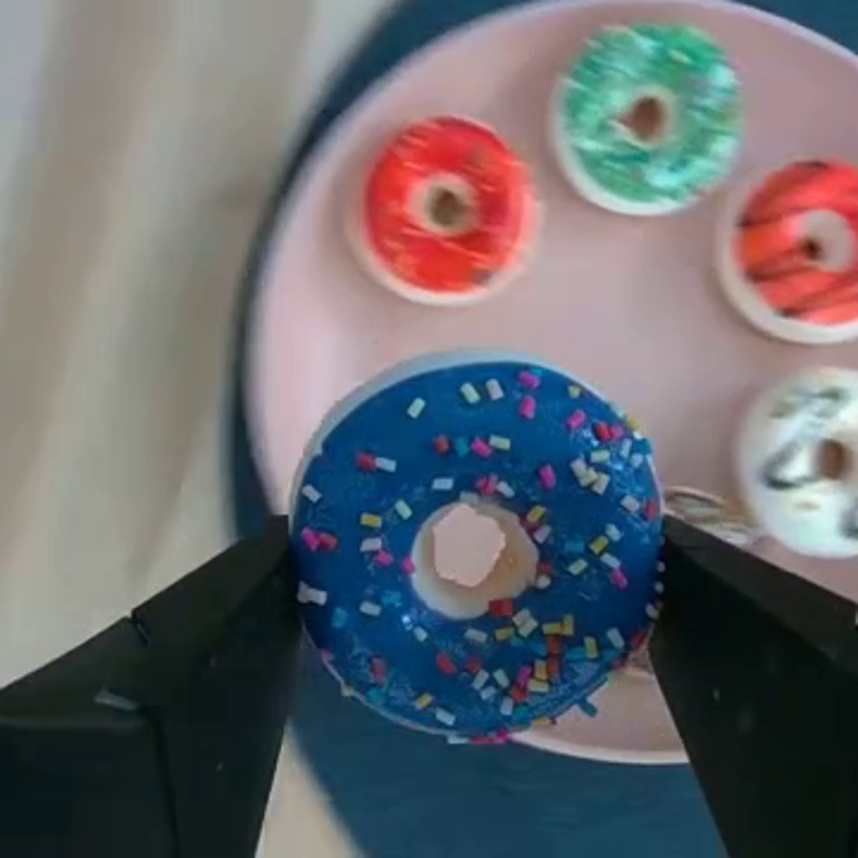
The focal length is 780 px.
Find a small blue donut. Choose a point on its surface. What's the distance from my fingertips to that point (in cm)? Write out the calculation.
Where the fingertips would meet: at (490, 561), depth ≈ 10.9 cm
Small blue donut: at (477, 430), depth ≈ 8.9 cm
Forward = object depth − fingertip depth = 8.9 − 10.9 = -2.0 cm
Right of the fingertips ≈ -0.3 cm
Down from the fingertips ≈ -1.8 cm
Distance = √(forward² + right² + down²) = √((-2.0)² + (-0.3)² + (-1.8)²) = 2.7 cm
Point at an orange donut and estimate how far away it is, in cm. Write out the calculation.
Position in the image: (816, 253)
Edge pixels: (818, 160), (818, 342)
Apparent span = 342 − 160 = 182 px
Physical span ≈ 4.7 cm
Distance = focal length × physical span ÷ apparent span = 780 × 4.7 ÷ 182 = 20.1 cm
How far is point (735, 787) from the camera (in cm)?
8.4
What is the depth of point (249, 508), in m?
0.220
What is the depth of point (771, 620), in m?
0.077
